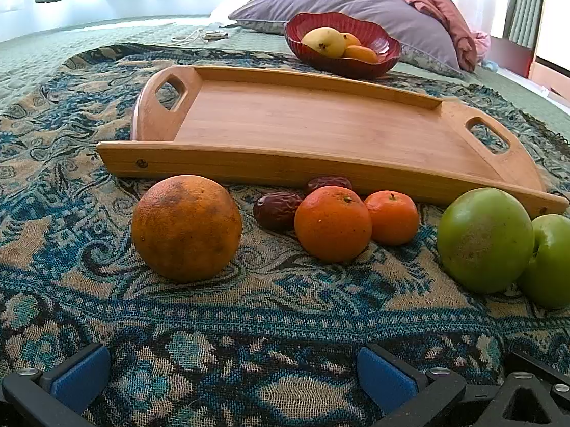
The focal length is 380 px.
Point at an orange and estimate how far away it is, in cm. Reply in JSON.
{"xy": [332, 220], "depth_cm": 18.2}
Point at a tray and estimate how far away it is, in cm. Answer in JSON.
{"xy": [259, 126], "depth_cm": 31.7}
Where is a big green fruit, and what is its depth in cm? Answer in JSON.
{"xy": [485, 241], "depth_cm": 16.2}
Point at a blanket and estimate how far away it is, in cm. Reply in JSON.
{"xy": [9, 264], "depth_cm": 16.9}
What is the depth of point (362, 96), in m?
0.425
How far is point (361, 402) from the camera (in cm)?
13.2
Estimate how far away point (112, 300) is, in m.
0.169
